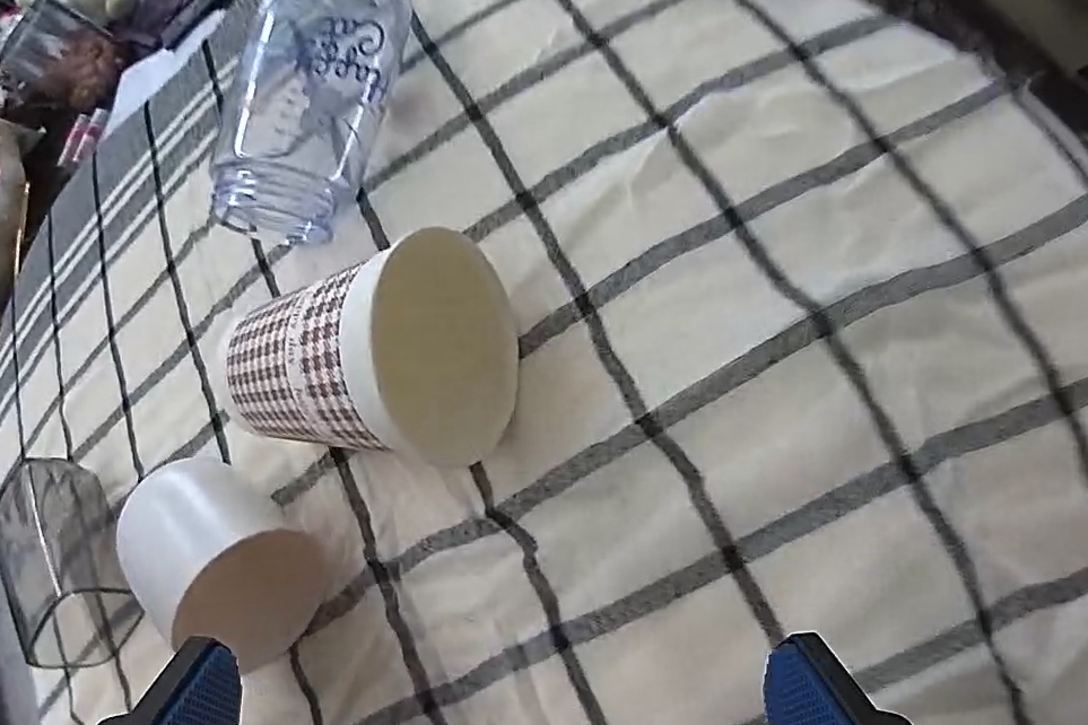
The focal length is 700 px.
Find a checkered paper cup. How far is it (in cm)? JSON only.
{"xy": [393, 355], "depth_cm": 18.5}
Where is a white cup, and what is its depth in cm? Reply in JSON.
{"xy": [211, 559], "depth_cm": 20.4}
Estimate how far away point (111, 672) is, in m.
0.310
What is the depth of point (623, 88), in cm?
23.3
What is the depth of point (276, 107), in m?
0.234
